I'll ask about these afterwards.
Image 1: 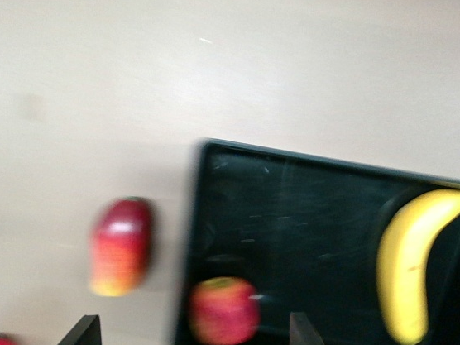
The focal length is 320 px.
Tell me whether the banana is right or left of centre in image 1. Right.
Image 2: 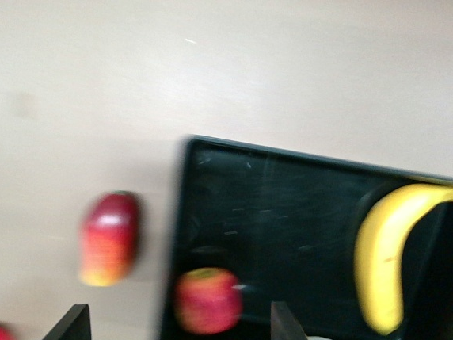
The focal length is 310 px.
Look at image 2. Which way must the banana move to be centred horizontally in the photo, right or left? Left.
